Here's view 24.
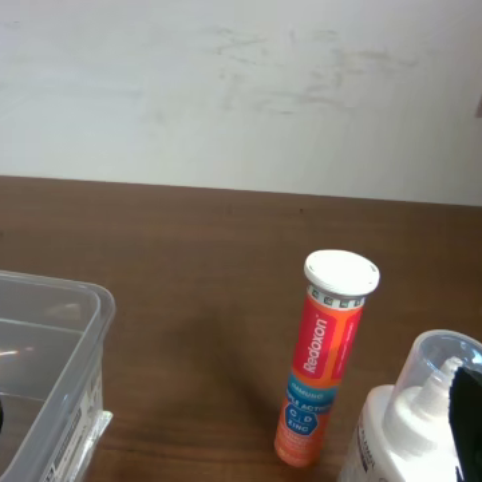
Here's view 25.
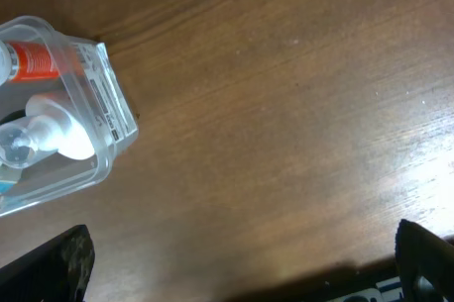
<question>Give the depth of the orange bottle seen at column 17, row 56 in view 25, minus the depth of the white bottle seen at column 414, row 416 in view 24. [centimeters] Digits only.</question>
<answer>4.4</answer>
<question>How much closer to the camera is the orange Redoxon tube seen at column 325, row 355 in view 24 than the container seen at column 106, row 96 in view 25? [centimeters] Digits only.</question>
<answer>7.9</answer>
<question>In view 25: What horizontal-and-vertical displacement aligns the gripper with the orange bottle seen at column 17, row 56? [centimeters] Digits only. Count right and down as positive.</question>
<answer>[-13.8, -2.6]</answer>
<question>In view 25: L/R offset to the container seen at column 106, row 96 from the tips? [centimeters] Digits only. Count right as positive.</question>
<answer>-11.5</answer>
